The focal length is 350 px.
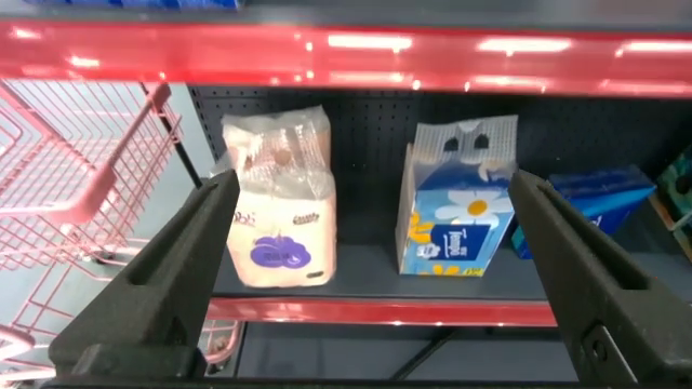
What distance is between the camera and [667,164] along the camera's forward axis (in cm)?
66.4

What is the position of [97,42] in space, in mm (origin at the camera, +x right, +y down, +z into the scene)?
(-170, -103, 239)

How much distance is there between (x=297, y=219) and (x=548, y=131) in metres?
0.476

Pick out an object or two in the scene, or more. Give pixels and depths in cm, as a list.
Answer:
- toilet roll pack [283,206]: 42.9 cm
- tissue pack [460,200]: 42.5 cm

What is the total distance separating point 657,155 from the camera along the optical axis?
0.649 m

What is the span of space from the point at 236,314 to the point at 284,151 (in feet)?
0.917

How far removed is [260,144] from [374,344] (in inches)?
24.74

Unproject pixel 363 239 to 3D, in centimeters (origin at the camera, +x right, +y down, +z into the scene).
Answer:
(2.8, 7.6, 59.7)

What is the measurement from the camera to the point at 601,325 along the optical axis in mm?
78

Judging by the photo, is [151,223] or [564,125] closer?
[564,125]

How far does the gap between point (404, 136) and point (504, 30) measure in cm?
41.9

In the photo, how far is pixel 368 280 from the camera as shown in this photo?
1.799 ft

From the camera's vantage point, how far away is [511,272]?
1.826 ft

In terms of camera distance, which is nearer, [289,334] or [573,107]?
[573,107]

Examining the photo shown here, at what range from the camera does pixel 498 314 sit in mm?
529

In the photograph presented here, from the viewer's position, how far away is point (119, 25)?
23.4cm

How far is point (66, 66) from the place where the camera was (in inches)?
9.71

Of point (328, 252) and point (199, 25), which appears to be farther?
point (328, 252)
